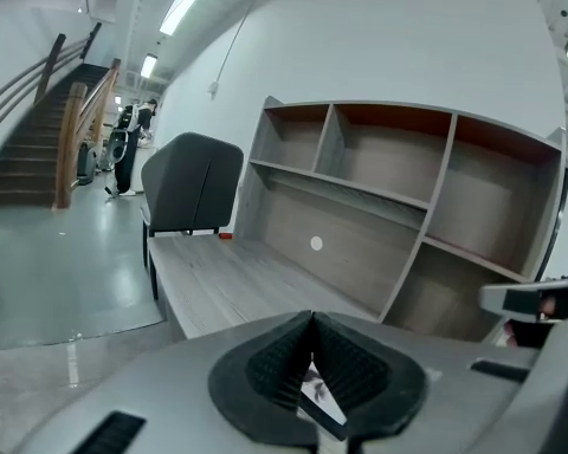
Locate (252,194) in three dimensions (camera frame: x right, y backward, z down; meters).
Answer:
(-0.130, -0.732, -0.134)

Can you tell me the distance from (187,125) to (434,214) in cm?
214.1

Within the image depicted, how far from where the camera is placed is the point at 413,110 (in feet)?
0.967

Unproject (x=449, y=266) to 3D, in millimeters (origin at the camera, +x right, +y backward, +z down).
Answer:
(423, -344, 106)

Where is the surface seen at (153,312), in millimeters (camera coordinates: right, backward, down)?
(-645, -741, 412)

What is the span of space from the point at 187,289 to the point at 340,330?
428 mm

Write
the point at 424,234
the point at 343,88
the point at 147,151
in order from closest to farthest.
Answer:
1. the point at 424,234
2. the point at 343,88
3. the point at 147,151

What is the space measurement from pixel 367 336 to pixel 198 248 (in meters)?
0.634

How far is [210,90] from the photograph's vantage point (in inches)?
50.01

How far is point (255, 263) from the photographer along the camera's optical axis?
0.616 metres

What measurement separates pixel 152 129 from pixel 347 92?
3.650 meters

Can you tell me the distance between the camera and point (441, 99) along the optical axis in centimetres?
31.8

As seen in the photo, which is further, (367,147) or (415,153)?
(367,147)

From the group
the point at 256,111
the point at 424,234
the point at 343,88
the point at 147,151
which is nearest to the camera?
the point at 424,234

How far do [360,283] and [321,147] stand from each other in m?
0.425

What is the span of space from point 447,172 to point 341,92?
45.6 cm

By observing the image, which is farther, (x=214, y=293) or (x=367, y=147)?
(x=367, y=147)

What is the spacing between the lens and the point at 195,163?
2.089 feet

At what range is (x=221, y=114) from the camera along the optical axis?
1131 millimetres

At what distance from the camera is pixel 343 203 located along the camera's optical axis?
0.535 m

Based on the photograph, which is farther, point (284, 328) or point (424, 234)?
point (424, 234)

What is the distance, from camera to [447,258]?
34.6 centimetres

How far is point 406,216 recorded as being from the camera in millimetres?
408
